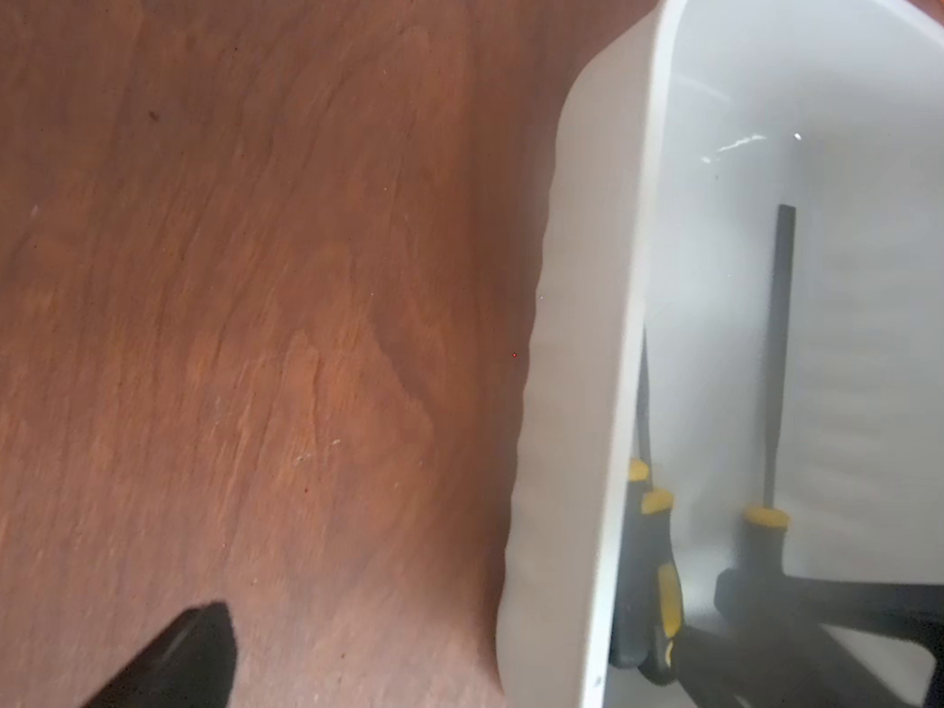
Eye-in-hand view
Input: Where do I need to move, side to side and up and down, to be pointing at the white storage box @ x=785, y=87?
a) left 11.4 cm and up 3.9 cm
b) right 11.4 cm and up 3.9 cm
c) left 11.4 cm and down 3.9 cm
d) right 11.4 cm and down 3.9 cm
Output: b
Input: Determine the axial distance between the fingertips and the white storage box.
a) 18.2 cm
b) 9.3 cm
c) 35.5 cm
Output: a
